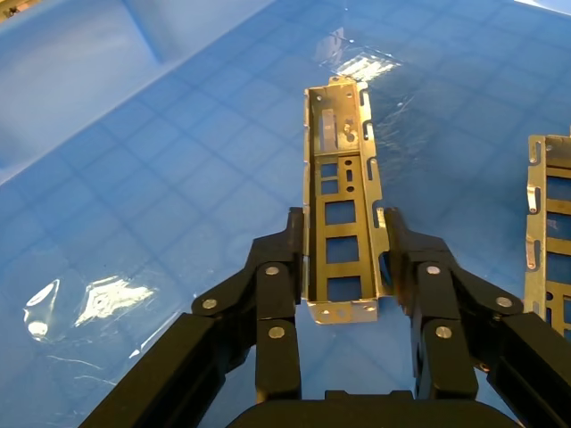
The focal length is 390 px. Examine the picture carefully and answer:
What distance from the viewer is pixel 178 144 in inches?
9.94

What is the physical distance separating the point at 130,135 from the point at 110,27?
0.217ft

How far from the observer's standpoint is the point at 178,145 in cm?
25.1

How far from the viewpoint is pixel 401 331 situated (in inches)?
6.28

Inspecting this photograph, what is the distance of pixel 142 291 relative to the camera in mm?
198

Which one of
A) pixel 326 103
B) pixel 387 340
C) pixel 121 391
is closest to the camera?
pixel 121 391

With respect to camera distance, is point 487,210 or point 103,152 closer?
point 487,210

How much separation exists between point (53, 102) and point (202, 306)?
0.209 meters

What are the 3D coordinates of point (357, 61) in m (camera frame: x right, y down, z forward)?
(0.050, -0.105, 0.263)

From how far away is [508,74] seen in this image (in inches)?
8.86

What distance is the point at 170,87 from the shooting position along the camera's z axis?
28.6 centimetres

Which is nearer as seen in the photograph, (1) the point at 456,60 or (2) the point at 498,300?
(2) the point at 498,300

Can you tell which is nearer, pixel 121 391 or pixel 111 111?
pixel 121 391

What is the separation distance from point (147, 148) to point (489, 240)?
0.678 ft

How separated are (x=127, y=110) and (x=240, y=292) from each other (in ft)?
0.701

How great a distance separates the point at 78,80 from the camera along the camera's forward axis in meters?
0.256

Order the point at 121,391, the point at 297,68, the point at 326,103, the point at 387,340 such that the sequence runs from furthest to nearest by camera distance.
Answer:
the point at 297,68, the point at 326,103, the point at 387,340, the point at 121,391

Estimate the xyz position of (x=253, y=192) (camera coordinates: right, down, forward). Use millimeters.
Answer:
(-17, -12, 218)

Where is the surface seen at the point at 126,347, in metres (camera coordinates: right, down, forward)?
(-0.072, 0.061, 0.183)

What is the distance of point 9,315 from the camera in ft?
0.680

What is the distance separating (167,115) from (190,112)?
16 mm

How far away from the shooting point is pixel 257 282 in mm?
117

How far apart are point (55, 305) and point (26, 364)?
2.8cm
